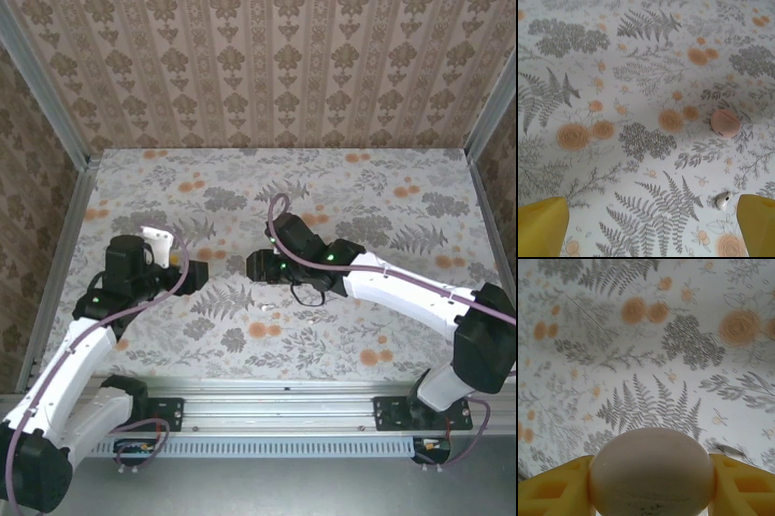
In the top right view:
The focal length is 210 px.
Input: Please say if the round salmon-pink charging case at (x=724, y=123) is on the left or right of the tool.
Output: right
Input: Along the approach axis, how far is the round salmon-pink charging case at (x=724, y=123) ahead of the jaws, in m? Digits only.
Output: 0.234
